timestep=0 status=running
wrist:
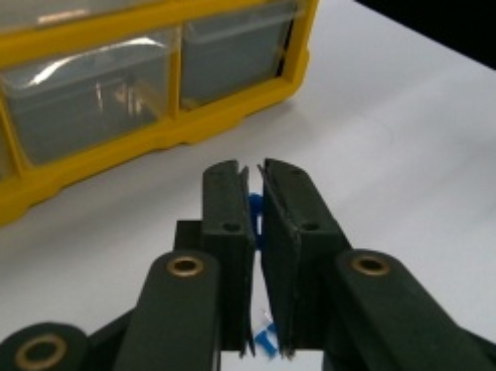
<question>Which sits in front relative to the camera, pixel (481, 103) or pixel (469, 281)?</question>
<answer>pixel (469, 281)</answer>
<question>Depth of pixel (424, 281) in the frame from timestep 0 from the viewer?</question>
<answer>29.9 cm</answer>
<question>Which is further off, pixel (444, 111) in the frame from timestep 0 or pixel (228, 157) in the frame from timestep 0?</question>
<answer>pixel (444, 111) in the frame from timestep 0</answer>
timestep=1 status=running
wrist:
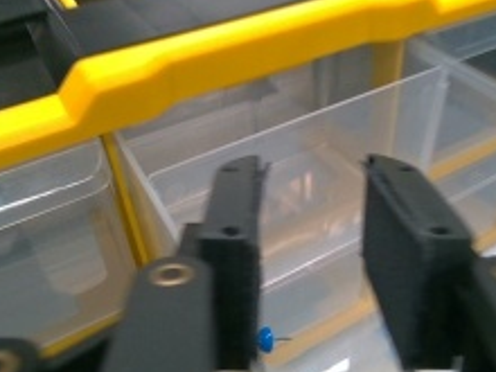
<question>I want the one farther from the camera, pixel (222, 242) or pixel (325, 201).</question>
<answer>pixel (325, 201)</answer>
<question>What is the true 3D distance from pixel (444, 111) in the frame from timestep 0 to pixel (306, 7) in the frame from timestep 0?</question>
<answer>18.8 cm</answer>
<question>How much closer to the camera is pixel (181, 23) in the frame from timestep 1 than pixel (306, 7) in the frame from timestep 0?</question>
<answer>18.6 cm</answer>
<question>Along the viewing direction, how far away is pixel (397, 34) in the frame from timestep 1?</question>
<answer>17.9 cm</answer>
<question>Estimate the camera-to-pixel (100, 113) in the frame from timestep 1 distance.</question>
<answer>13.8 cm</answer>
